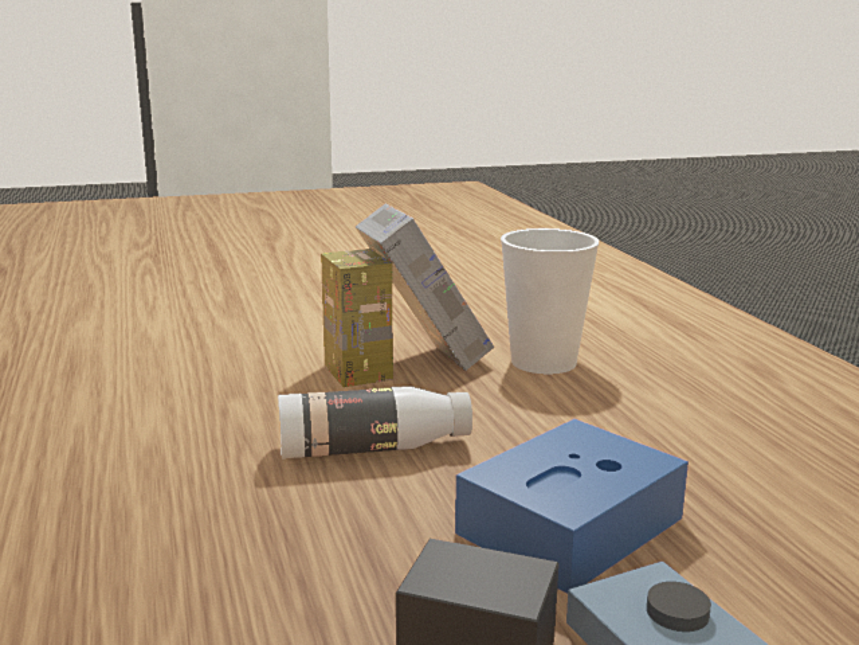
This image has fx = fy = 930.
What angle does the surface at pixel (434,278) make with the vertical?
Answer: About 0°.
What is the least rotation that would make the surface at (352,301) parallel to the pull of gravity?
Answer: About 0°.
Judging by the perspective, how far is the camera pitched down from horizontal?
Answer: About 19°.
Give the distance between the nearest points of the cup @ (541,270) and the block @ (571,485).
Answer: About 166 millimetres.
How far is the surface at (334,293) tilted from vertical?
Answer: About 0°.
